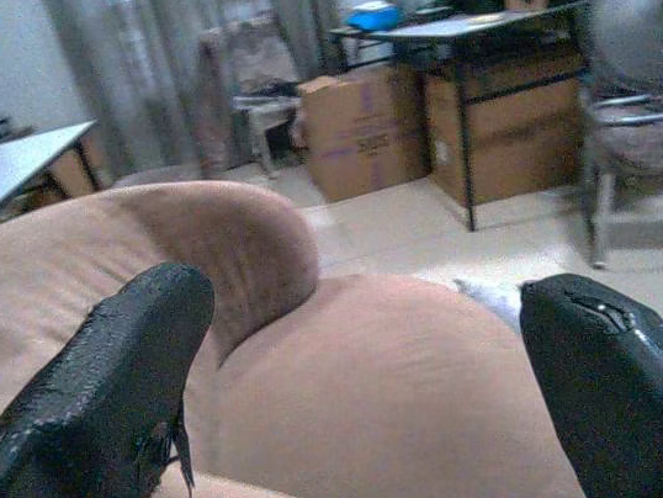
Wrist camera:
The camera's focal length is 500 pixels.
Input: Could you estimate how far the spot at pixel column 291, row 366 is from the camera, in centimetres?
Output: around 80.8 cm
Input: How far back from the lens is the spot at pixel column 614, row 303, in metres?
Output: around 0.078 m
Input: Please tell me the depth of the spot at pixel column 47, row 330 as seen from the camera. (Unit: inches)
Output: around 21.9 in
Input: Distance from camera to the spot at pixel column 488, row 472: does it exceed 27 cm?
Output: yes
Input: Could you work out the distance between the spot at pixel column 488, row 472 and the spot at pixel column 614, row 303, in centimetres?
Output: around 56.2 cm
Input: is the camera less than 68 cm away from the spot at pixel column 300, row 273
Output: no
